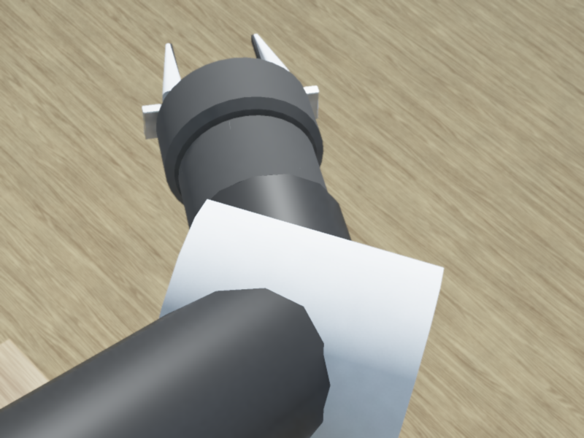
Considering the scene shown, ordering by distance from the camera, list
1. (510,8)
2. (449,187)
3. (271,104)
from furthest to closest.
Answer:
(510,8)
(449,187)
(271,104)

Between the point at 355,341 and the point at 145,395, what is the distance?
0.112m

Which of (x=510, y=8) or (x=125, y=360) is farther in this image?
(x=510, y=8)

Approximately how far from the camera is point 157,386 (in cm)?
48.4

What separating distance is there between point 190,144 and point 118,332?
1402 mm

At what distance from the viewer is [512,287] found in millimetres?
2209

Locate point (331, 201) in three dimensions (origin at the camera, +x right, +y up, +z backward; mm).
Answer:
(19, 9, -643)

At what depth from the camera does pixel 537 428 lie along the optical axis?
203.2 cm

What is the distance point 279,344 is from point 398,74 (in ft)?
6.598

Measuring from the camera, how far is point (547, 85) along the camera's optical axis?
2.549m

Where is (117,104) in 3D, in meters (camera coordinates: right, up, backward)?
(-0.305, 0.200, -2.365)

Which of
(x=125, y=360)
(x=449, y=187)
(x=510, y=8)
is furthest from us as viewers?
(x=510, y=8)

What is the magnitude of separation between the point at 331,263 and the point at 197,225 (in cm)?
5.9

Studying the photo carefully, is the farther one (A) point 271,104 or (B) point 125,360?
(A) point 271,104

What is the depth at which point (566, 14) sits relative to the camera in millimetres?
2699

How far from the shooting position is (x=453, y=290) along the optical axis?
7.178 feet

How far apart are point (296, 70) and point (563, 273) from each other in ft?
2.039

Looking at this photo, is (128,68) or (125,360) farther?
(128,68)

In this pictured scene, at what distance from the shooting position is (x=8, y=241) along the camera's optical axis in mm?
2134

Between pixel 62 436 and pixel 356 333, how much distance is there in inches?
6.08

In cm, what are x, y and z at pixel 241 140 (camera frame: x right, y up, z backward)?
(-2.5, 3.8, -65.5)

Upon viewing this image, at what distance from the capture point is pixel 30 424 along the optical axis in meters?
0.447

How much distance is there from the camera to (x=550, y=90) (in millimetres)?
2541
